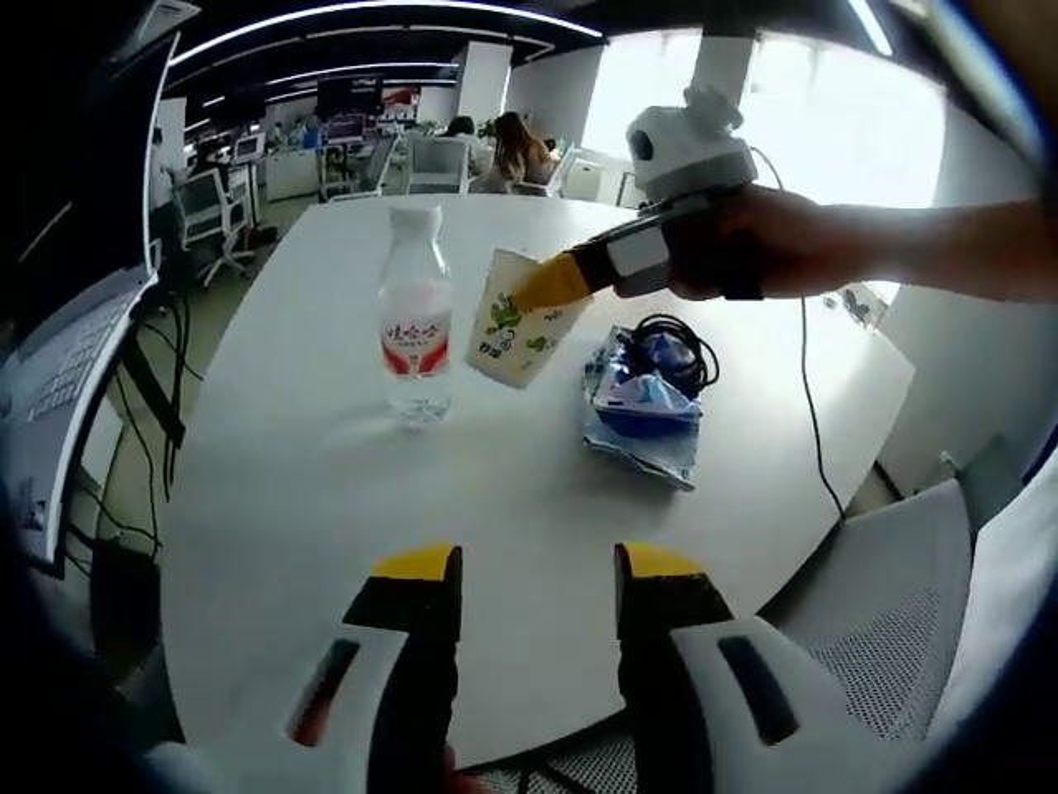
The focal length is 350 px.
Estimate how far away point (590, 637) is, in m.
0.176
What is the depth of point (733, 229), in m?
0.161
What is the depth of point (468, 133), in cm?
203.2
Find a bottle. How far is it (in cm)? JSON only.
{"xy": [417, 280], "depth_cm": 19.3}
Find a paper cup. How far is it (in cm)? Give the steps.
Pixel: (513, 343)
Edge pixels: (481, 298), (553, 348)
Apparent size = sqrt((553 - 481)^2 + (348 - 298)^2) = 88 px
Physical size ≈ 5.7 cm
Depth = focal length * physical size / apparent size = 350 * 5.7 / 88 = 22.7 cm
